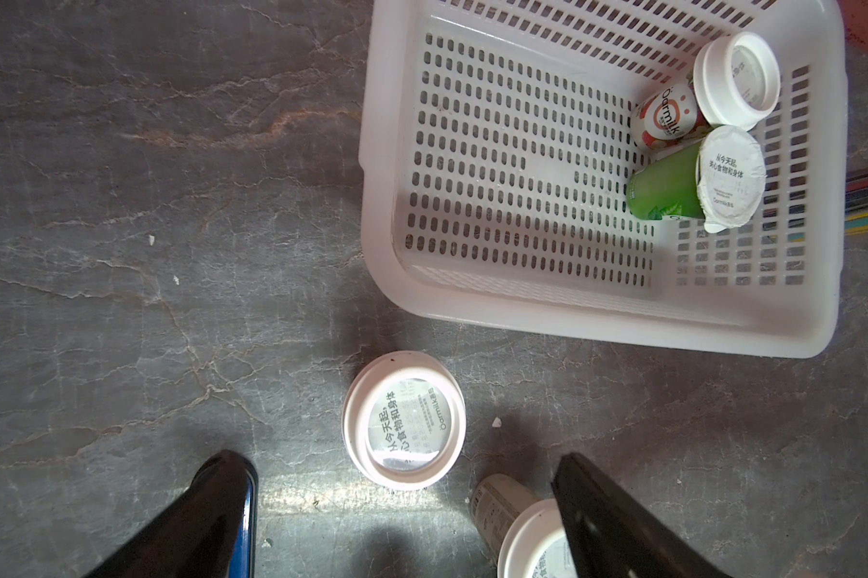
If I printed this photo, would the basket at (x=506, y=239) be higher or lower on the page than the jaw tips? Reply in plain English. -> In the photo, the basket at (x=506, y=239) appears higher than the jaw tips.
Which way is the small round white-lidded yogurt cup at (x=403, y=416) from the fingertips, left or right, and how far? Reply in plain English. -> Centering the tool tip on the small round white-lidded yogurt cup at (x=403, y=416) calls for a sideways translation of 1mm right.
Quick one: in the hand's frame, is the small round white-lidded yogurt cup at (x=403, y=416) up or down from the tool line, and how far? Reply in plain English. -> The TCP, moving up or down in the end effector's frame to center on the small round white-lidded yogurt cup at (x=403, y=416), needs to go 60mm down.
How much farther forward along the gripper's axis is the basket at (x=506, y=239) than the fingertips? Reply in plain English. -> The forward offset of the basket at (x=506, y=239) from the gripper's fingertips along the approach axis is 209mm.
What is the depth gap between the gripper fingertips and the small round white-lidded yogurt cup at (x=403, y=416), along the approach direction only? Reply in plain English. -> The small round white-lidded yogurt cup at (x=403, y=416) lies ahead of the gripper tips, along the gripper axis, by 75mm.
